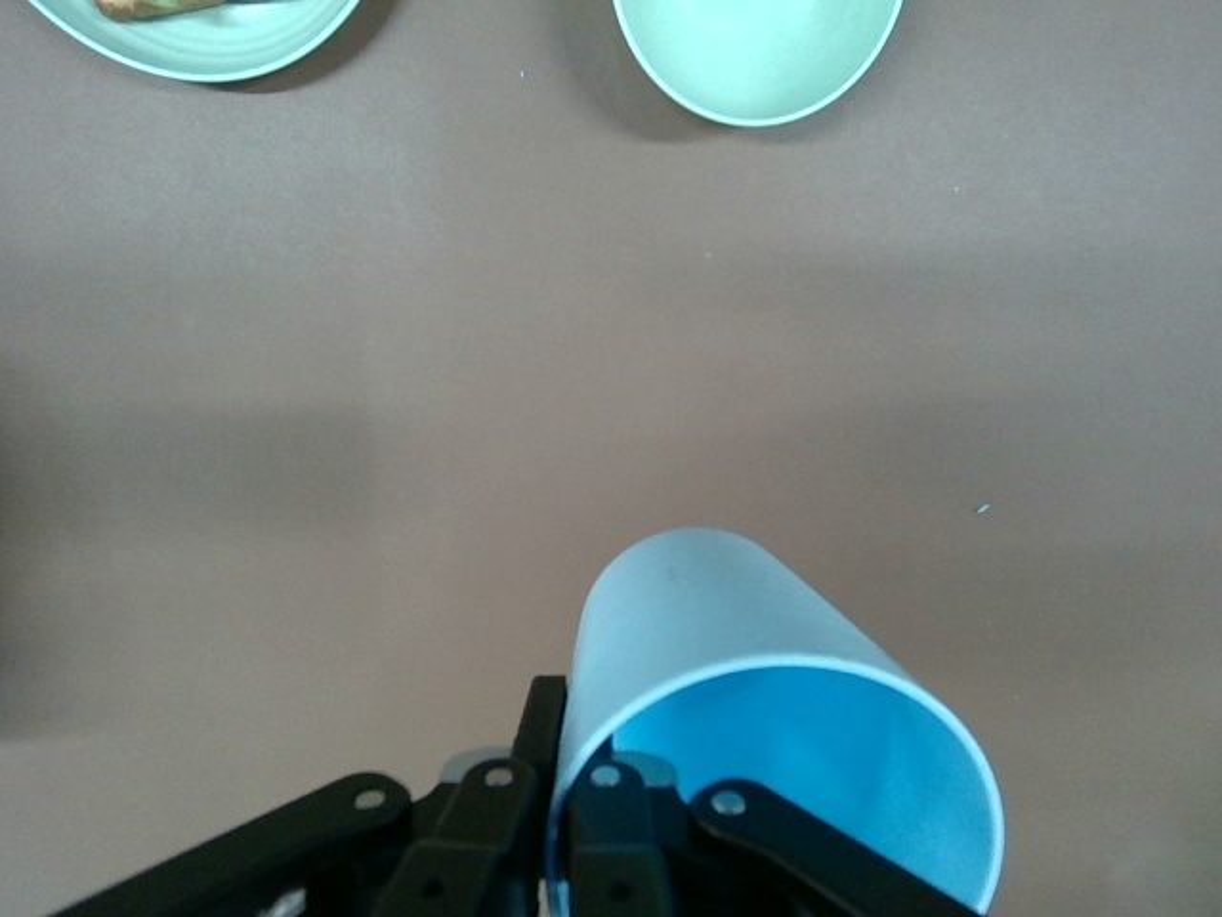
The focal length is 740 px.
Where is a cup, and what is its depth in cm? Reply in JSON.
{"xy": [715, 667], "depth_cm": 11.3}
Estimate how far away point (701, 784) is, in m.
0.19
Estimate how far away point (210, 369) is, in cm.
42.2
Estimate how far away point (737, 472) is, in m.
0.46
